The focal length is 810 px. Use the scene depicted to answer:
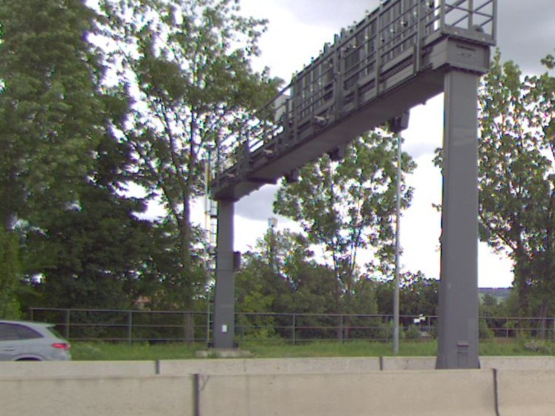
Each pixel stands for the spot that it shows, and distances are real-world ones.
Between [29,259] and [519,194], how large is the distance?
841 inches

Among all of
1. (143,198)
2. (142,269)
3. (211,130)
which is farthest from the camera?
(142,269)

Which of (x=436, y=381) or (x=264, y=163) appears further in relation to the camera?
(x=264, y=163)

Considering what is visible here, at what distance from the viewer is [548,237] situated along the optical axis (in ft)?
126

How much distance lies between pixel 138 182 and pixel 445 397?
28.1 meters

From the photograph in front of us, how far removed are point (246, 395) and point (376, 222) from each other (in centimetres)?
3048

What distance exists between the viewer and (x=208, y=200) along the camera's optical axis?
2870 centimetres

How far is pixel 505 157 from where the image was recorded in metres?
36.8

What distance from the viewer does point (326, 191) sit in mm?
38438

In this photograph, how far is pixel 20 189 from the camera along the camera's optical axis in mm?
26162

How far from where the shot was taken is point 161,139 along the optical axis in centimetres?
3356

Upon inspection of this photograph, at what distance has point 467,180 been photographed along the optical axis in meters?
12.8

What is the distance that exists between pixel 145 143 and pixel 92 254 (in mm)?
4869

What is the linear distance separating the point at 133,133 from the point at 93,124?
8.22 meters

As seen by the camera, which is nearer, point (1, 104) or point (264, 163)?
point (264, 163)

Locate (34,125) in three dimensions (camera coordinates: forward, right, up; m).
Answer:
(25.72, -6.62, 2.12)

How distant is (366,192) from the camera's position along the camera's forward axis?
34.9 m

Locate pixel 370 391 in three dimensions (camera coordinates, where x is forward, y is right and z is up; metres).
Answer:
(8.81, 0.99, -1.93)

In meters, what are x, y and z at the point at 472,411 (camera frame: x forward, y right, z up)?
(9.06, 2.24, -2.27)

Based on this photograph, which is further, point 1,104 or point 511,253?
point 511,253

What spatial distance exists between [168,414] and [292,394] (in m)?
1.26

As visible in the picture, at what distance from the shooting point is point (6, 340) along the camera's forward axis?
1949cm

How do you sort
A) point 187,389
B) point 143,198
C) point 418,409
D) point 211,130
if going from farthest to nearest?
point 143,198 → point 211,130 → point 418,409 → point 187,389
